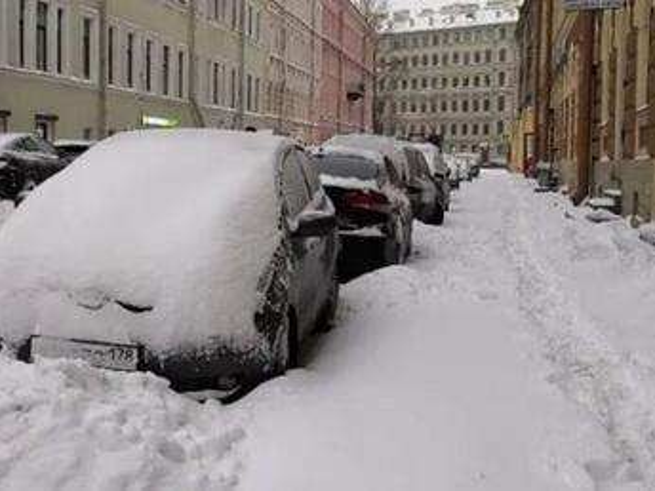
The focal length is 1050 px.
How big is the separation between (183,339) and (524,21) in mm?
60882

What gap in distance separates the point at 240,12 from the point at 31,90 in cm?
2228

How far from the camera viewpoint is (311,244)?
6740 millimetres

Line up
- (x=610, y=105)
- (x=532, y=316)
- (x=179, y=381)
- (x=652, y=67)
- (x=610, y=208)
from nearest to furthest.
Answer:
(x=179, y=381) < (x=532, y=316) < (x=652, y=67) < (x=610, y=208) < (x=610, y=105)

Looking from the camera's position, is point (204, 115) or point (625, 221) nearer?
point (625, 221)

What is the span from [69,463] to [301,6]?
63282 millimetres

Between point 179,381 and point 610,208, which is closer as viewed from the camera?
point 179,381

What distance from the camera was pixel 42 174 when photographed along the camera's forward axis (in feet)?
67.8

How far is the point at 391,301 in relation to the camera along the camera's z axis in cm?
856

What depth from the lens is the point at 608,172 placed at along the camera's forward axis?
19.9 m

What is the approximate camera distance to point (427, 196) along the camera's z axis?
17.9 metres

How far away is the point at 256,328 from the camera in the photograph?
5207mm

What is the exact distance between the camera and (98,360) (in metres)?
4.95

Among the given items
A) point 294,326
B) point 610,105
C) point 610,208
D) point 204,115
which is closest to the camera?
point 294,326

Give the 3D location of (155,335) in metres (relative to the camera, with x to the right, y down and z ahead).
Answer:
(-0.82, 0.43, 4.96)

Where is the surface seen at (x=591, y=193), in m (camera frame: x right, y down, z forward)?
(5.47, -1.09, 22.50)

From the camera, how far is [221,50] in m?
47.5

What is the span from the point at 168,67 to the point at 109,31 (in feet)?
19.8

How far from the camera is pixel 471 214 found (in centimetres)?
2263

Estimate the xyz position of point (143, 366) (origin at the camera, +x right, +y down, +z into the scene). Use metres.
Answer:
(-0.87, 0.57, 4.95)

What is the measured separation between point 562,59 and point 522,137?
26.7 metres

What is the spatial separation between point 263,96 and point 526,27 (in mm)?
15886

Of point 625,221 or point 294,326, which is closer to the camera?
point 294,326
